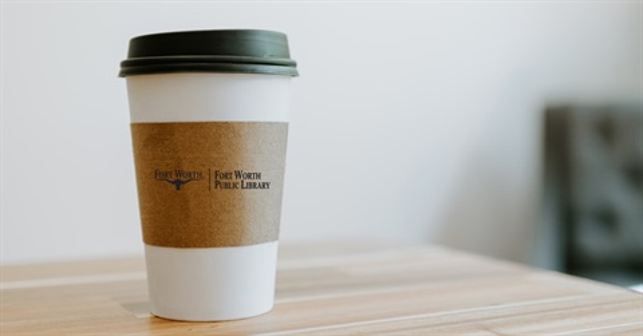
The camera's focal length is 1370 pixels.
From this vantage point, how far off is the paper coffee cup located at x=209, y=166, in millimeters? roughly 714 millimeters
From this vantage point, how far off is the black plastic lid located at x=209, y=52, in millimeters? roughly 709 millimeters
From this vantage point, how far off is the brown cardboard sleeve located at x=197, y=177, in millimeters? roughly 717 millimeters
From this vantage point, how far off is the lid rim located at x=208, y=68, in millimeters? roughly 707 millimeters
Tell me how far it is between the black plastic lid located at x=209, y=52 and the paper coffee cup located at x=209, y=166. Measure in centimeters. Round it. roughly 6 centimeters
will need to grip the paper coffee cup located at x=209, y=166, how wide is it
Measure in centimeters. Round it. roughly 8 centimeters
